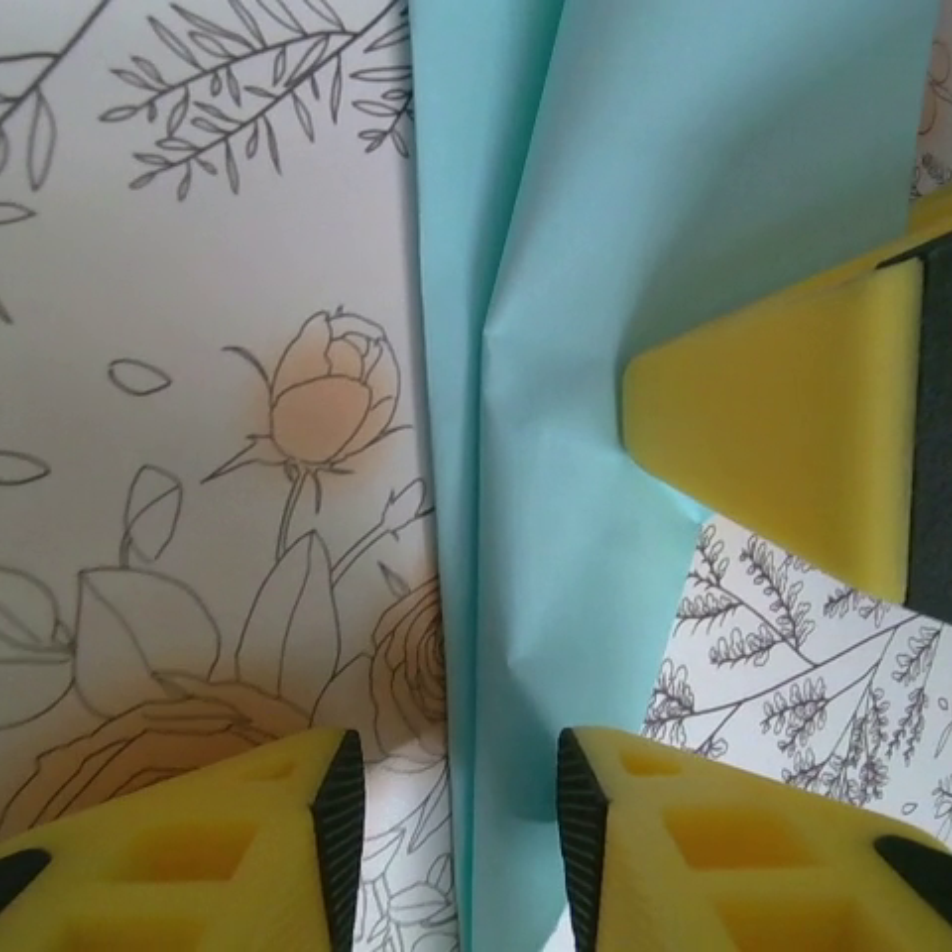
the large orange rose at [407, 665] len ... 2.2 centimetres.
